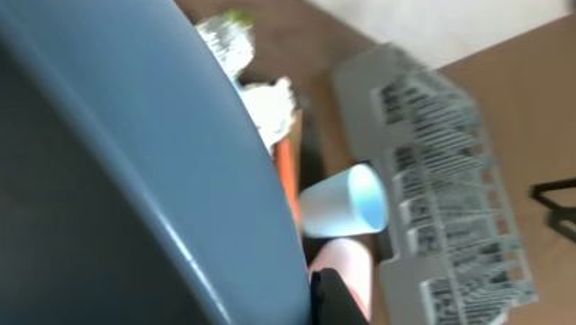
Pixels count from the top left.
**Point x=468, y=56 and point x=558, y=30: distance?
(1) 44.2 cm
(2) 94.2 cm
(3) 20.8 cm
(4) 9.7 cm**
(3) 20.8 cm

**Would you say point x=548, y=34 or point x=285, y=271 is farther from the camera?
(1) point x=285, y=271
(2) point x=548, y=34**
(2) point x=548, y=34

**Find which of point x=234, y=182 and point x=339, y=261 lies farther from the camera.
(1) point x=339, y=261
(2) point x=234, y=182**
(1) point x=339, y=261

